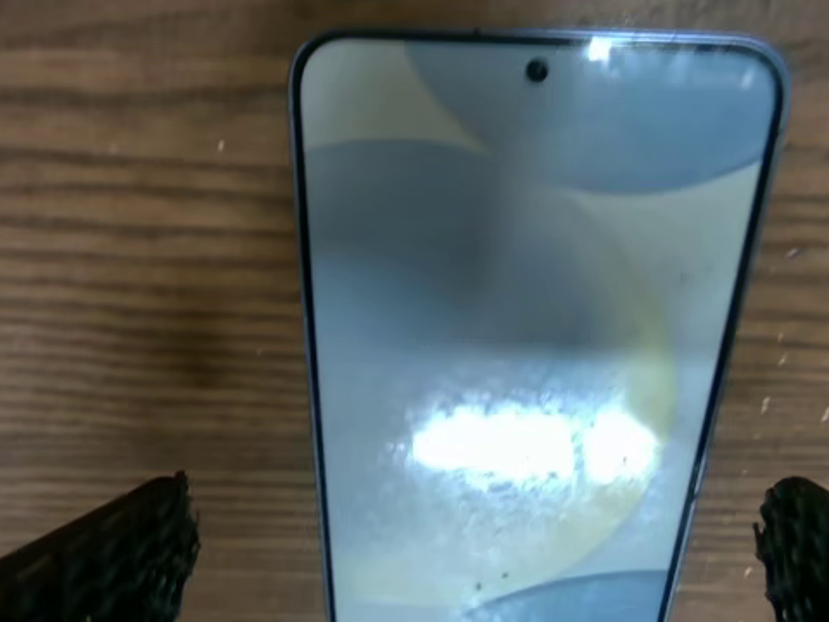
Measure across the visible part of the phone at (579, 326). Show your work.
Physical span: about 8.2 cm
Endpoints: (306, 326), (734, 326)
Span in pixels = 734 - 306 = 428 px
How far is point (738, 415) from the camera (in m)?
0.114
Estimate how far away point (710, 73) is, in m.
0.090
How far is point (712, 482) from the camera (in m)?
0.120
